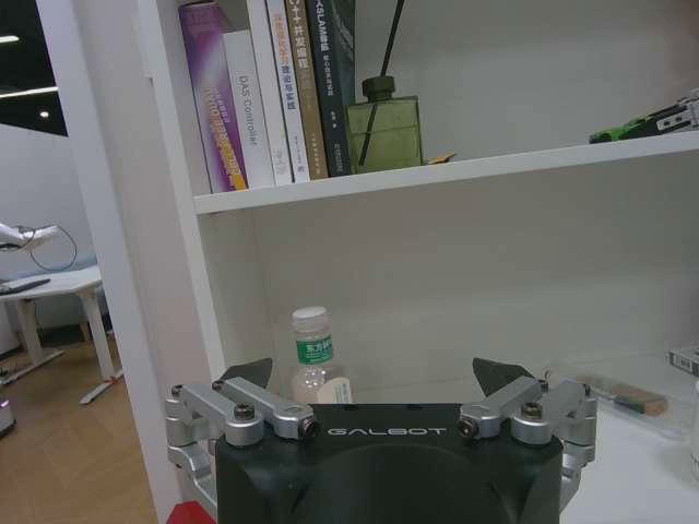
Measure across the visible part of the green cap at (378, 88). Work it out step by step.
Physical span ≈ 4.0 cm
Edge pixels: (362, 90), (395, 86)
Span in pixels = √((395 − 362)² + (90 − 86)²) = 33 px
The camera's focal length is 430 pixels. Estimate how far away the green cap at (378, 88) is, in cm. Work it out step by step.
Distance from the camera = focal length × physical span / span in pixels = 430 × 4.0 / 33 = 52.1 cm
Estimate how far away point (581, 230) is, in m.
0.673
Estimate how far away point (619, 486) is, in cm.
43.9
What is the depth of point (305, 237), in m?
0.679
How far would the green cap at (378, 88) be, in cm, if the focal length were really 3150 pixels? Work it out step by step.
Distance from the camera = focal length × physical span / span in pixels = 3150 × 4.0 / 33 = 381.8 cm
